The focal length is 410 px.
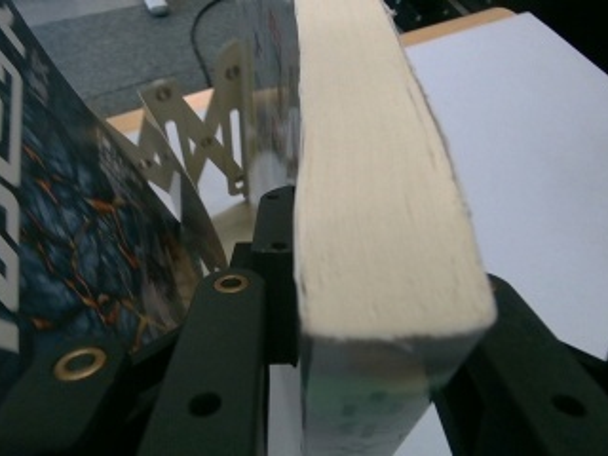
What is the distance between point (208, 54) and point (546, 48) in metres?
1.168

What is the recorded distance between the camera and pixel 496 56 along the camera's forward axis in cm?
53.7

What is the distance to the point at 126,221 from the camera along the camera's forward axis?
22.2cm

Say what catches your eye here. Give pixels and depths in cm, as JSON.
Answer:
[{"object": "wooden folding rack", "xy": [198, 143], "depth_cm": 29.2}]

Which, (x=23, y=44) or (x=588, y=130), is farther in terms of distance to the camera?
(x=588, y=130)

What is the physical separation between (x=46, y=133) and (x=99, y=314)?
0.076 metres

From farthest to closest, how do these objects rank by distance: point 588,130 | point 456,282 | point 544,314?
point 588,130
point 544,314
point 456,282

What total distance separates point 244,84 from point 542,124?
39.2 centimetres

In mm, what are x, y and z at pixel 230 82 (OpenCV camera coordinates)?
(-46, -92, 261)

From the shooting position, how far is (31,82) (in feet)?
0.550

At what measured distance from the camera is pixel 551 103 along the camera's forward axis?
0.501 meters

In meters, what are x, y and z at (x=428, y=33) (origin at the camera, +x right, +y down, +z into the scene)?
(0.170, -0.267, 0.560)

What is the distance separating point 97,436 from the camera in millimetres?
52

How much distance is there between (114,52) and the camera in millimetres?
1396

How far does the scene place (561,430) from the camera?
0.047 metres

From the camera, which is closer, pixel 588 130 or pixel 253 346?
pixel 253 346

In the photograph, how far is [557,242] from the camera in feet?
1.307

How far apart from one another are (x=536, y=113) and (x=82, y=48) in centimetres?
144.4
